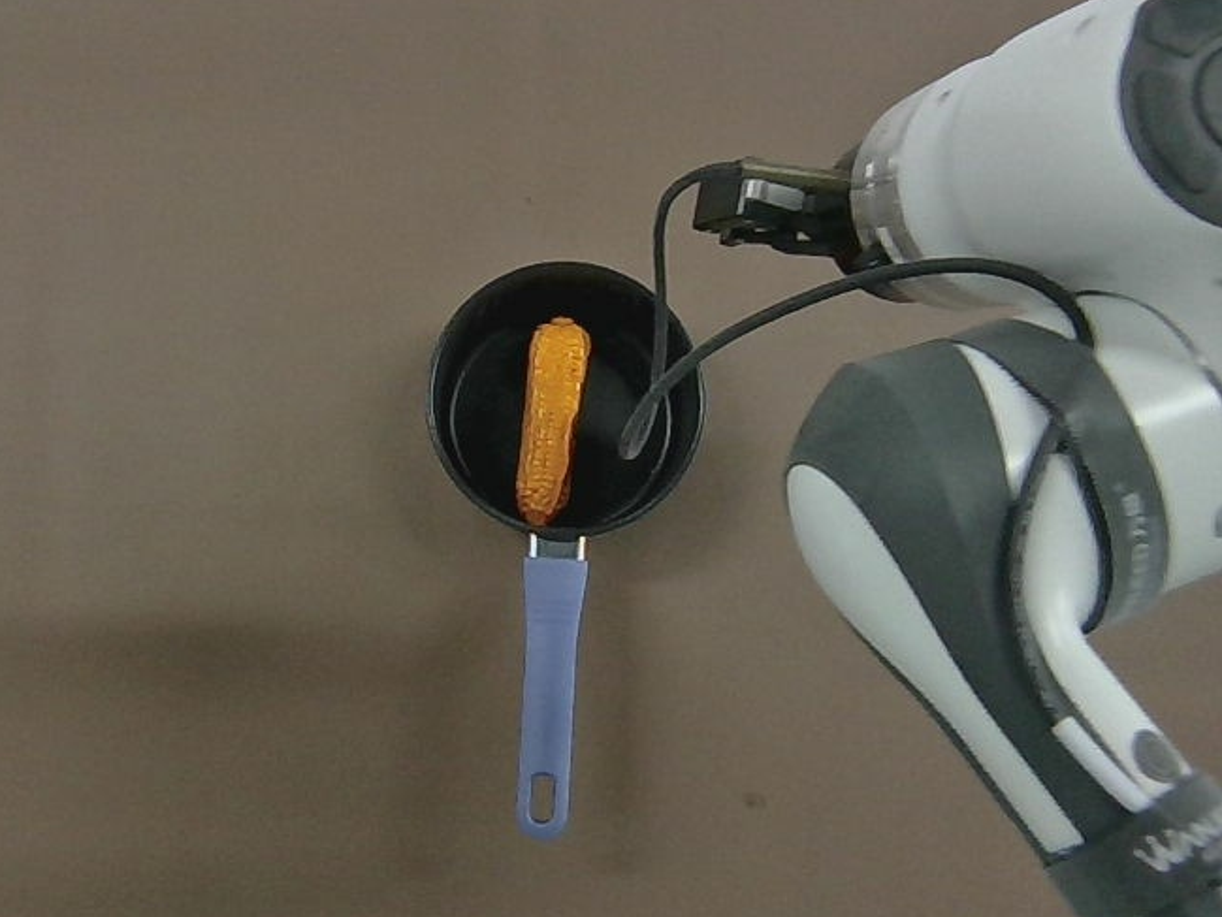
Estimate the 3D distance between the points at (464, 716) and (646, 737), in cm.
12.2
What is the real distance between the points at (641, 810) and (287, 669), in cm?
25.2
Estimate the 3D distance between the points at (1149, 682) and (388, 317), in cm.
56.8
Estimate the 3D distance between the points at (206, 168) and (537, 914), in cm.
55.4
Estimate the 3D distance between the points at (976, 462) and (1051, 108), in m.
0.100
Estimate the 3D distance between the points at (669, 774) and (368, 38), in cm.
55.3
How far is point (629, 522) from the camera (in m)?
0.871
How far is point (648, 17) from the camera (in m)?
0.925
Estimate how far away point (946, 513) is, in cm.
36.9
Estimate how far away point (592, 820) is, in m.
0.849
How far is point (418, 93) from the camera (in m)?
0.919
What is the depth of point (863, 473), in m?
0.377
